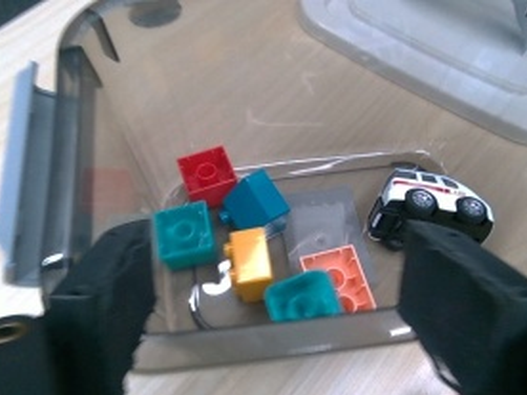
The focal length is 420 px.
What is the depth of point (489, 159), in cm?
29.4
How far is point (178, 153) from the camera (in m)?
0.298
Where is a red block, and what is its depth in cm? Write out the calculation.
Pixel: (207, 170)
Opposite edges: (200, 150), (218, 205)
Apparent size = √((218 − 200)² + (205 − 150)²) = 58 px
Physical size ≈ 3.8 cm
Distance = focal length × physical size / apparent size = 420 × 3.8 / 58 = 27.5 cm
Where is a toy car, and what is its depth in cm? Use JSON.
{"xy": [422, 195], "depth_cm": 23.1}
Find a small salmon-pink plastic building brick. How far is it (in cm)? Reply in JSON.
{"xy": [337, 262], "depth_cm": 23.6}
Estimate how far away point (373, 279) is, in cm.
25.6
